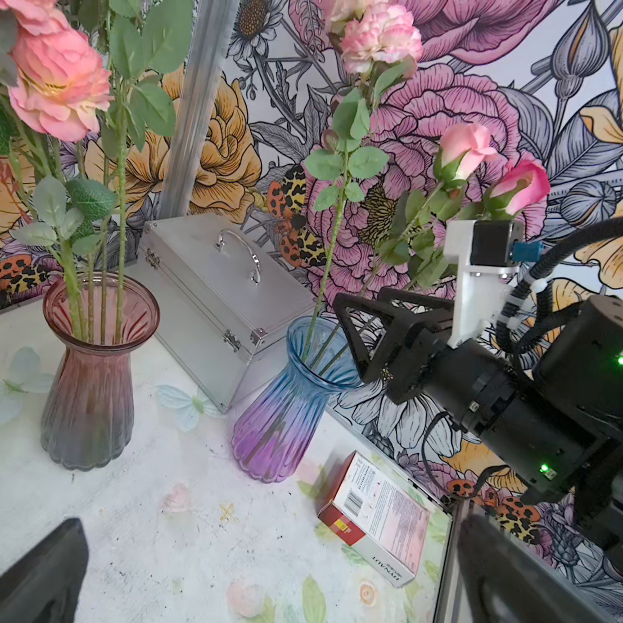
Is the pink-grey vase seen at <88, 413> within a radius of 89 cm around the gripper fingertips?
Yes.
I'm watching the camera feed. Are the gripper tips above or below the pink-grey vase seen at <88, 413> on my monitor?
Below.
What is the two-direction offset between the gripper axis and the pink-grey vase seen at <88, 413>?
19.8 cm to the left, 16.8 cm down.
